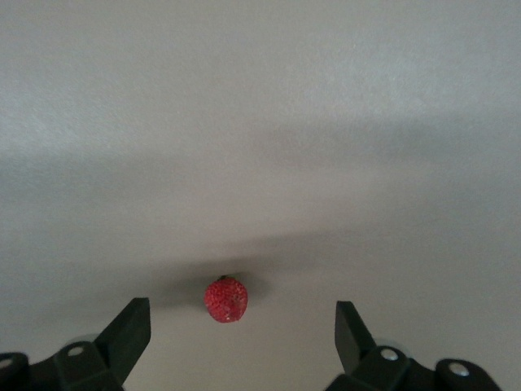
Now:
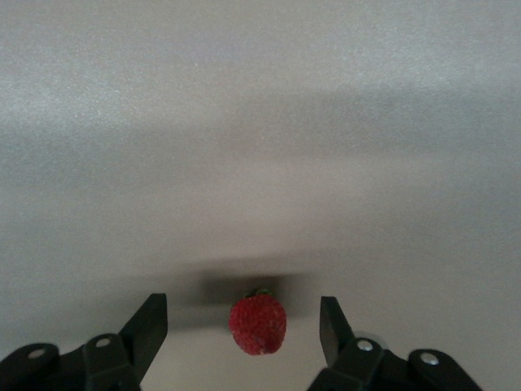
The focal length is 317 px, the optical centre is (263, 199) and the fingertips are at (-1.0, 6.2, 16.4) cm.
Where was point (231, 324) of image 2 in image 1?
[205, 299]
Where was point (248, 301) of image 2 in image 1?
[218, 282]
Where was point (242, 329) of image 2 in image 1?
[213, 302]
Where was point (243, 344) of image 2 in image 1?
[214, 313]
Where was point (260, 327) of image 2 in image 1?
[226, 300]
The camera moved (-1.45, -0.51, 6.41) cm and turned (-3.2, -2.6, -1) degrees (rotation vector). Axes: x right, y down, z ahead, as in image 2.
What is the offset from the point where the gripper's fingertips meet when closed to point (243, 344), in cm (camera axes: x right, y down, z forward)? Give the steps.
Match in image 1: (214, 313)
Lens distortion: small
Corrected for the turn = (214, 313) rotated by (3.2, 2.6, 1) degrees = (228, 292)
Disparity in y = 292 - 344 = -52 px
Pixels from centre = 292 - 199 = 93 px
Depth = (focal length * move down - pixels from centre * move ahead) / disparity = (317 * (-0.51) - 93 * 6.41) / (-52) = (-161.67 - 596.13) / (-52) = -757.8 / (-52) = 14.6 cm
Right of the camera = (x - centre x) * depth / focal length = (243 - 263) * 14.6 / 317 = -0.9 cm
Down from the camera = (y - centre y) * depth / focal length = (344 - 199) * 14.6 / 317 = 6.7 cm
From the fingertips = (right, down, depth) - fingertips = (-0.9, 6.7, 14.6) - (-1.0, 6.2, 16.4) = (0.1, 0.5, -1.8) cm
Between the fingers? yes
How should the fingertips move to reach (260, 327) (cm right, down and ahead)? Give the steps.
Match in image 1: (226, 300)
Lens distortion: small
Corrected for the turn = (226, 300) rotated by (3.2, 2.6, 1) degrees = (239, 280)
Disparity in y = 280 - 327 = -47 px
Pixels from centre = 280 - 199 = 81 px
Depth = (focal length * move down - pixels from centre * move ahead) / disparity = (317 * (-0.51) - 81 * 6.41) / (-47) = (-161.67 - 519.21) / (-47) = -680.88 / (-47) = 14.5 cm
Right of the camera = (x - centre x) * depth / focal length = (260 - 263) * 14.5 / 317 = -0.1 cm
Down from the camera = (y - centre y) * depth / focal length = (327 - 199) * 14.5 / 317 = 5.9 cm
From the fingertips = (right, down, depth) - fingertips = (-0.1, 5.9, 14.5) - (-1.0, 6.2, 16.4) = (0.9, -0.3, -1.9) cm
Between the fingers? yes
